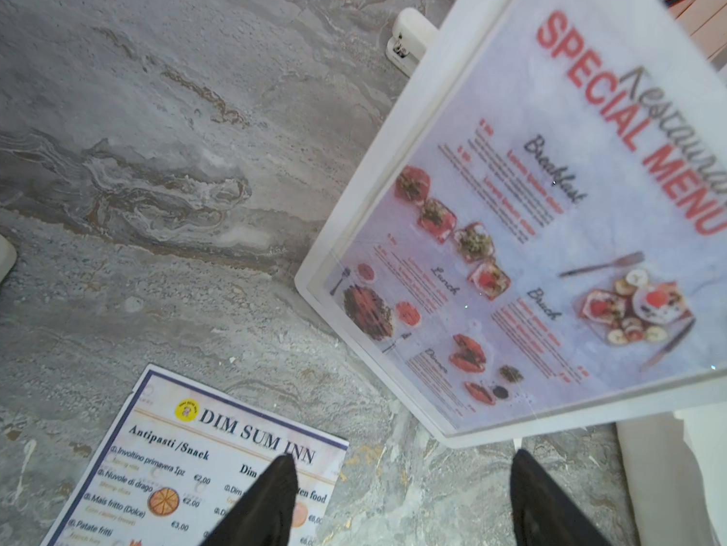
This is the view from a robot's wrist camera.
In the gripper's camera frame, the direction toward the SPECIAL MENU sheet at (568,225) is up.
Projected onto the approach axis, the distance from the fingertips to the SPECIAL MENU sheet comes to 5.2 centimetres.
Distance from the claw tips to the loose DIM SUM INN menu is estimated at 17.4 centimetres.
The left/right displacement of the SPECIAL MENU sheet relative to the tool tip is 6.1 centimetres right.
